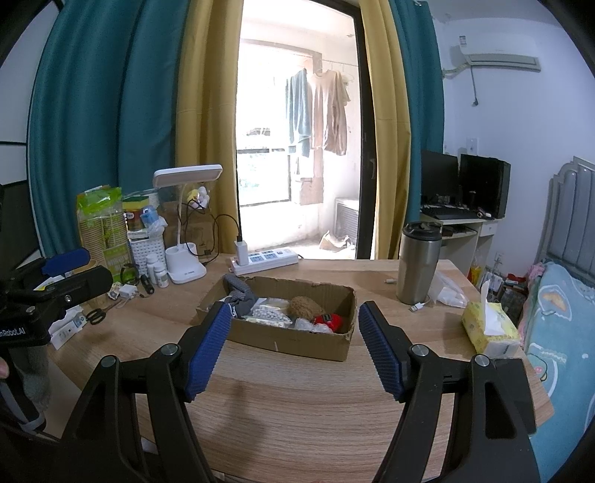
| range delta the spot at pixel (283, 370) minus the spot at pixel (238, 392) | 4.2 cm |
| relative depth the spot at pixel (386, 73) wrt the spot at pixel (415, 331) | 46.3 cm |
| lens-to-spot at pixel (461, 196) distance | 147.8 cm |
| farther one between the spot at pixel (383, 224) and the spot at pixel (422, 164) | The spot at pixel (422, 164) |
